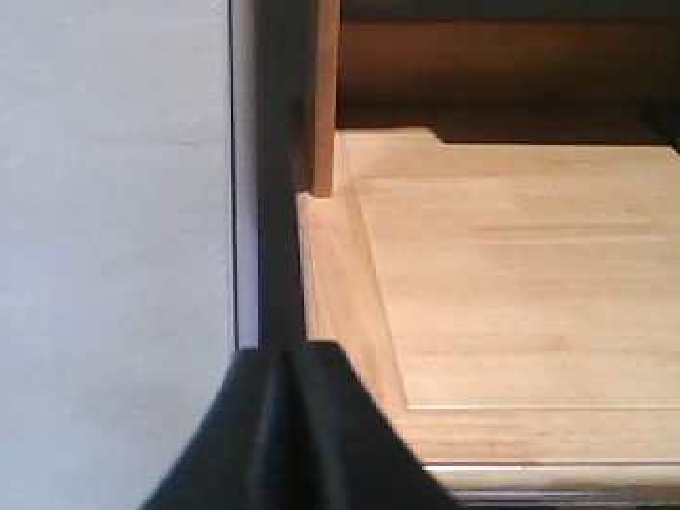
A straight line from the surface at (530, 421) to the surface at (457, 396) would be 38 millimetres long.
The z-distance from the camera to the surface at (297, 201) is 723 millimetres.
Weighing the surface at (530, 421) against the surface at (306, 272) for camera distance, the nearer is the surface at (530, 421).
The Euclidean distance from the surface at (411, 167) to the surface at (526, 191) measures 95 millimetres.
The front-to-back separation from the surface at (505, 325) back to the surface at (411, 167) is 211 millimetres.
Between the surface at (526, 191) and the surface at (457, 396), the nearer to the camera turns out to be the surface at (457, 396).
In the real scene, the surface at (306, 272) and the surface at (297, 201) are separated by 119 millimetres, point to point.
